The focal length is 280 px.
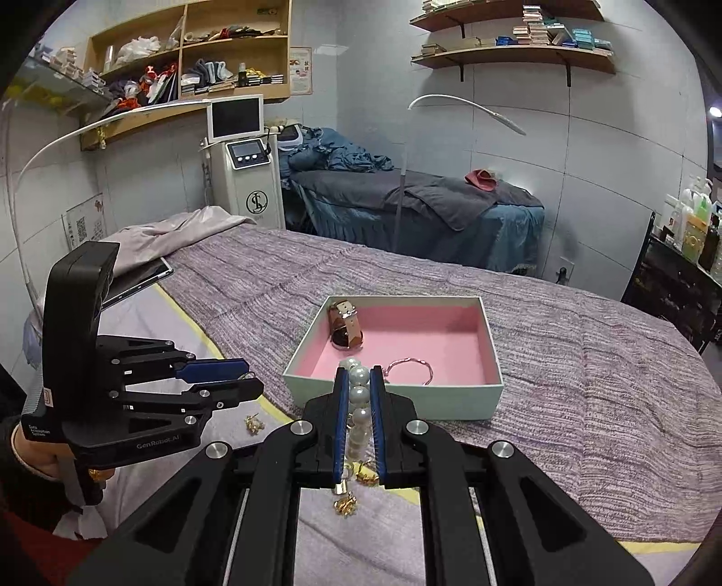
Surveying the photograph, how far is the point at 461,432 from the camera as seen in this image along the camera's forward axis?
8.73 inches

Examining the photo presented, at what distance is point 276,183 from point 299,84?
1608 millimetres

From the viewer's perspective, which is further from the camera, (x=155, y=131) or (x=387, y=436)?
(x=155, y=131)

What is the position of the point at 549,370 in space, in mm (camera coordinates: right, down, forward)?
(218, 77, 260)

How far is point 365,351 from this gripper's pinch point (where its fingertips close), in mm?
209

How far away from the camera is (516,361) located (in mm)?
284

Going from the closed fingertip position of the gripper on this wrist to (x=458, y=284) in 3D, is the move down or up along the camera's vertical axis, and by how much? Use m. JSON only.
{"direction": "up", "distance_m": 0.070}

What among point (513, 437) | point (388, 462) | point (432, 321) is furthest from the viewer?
point (432, 321)

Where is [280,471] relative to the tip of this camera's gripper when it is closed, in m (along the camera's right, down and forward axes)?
(-0.021, 0.004, -0.073)

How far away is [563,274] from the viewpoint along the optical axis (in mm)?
1112

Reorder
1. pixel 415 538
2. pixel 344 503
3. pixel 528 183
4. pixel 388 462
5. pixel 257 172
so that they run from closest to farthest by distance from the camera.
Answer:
pixel 388 462
pixel 415 538
pixel 344 503
pixel 528 183
pixel 257 172

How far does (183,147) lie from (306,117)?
138.6 centimetres

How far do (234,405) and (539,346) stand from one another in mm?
338

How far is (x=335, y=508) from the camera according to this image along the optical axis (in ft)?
0.559

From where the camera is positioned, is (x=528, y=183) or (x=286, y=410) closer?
(x=286, y=410)

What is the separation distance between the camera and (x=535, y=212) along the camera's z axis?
927 millimetres

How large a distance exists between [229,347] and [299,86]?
285.5 cm

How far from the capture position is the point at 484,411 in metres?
0.220

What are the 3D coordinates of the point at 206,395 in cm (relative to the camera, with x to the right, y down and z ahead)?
(-9.7, 5.8, 14.8)

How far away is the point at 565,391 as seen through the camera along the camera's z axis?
0.227 meters

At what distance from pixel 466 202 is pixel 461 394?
0.789 metres

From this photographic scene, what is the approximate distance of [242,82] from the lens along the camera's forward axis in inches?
46.94

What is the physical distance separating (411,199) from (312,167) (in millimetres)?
1215

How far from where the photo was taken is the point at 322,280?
47.7 centimetres

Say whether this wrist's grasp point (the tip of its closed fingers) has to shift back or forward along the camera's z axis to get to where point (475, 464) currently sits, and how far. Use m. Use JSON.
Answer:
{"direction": "back", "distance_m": 0.066}

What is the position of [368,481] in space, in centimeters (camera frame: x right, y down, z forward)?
(0.6, 14.2, 18.9)
